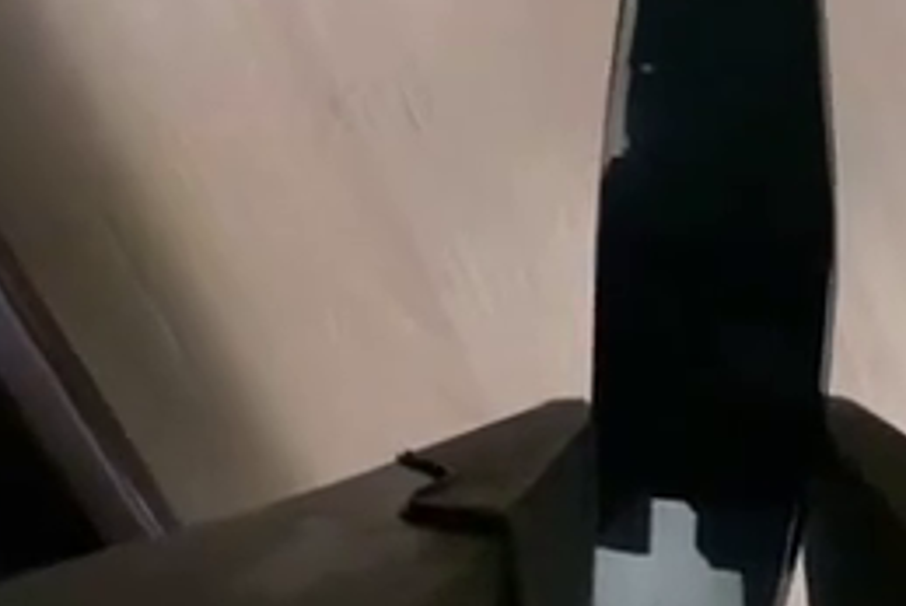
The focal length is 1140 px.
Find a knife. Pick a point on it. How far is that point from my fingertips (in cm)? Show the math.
Where the fingertips would meet: pixel (660, 465), depth ≈ 11.0 cm
Knife: pixel (704, 152), depth ≈ 9.4 cm
Forward = object depth − fingertip depth = 9.4 − 11.0 = -1.6 cm
Right of the fingertips ≈ 0.2 cm
Down from the fingertips ≈ -2.9 cm
Straight-line distance = √(forward² + right² + down²) = √((-1.6)² + 0.2² + (-2.9)²) = 3.3 cm
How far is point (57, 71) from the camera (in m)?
0.149
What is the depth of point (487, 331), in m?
0.155
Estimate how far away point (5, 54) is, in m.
0.149
